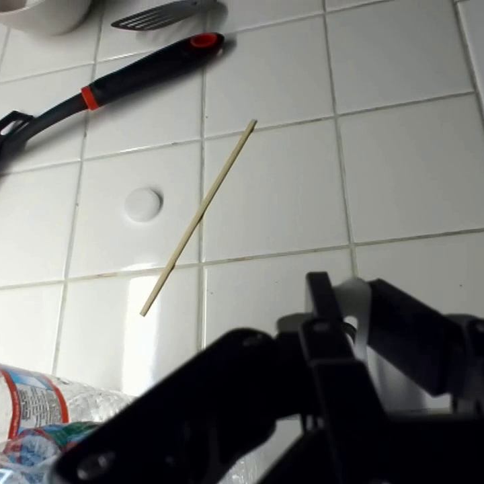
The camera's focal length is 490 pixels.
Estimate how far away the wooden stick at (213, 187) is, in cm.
39.2
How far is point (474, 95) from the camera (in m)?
0.367
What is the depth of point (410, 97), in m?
0.380
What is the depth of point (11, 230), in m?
0.424
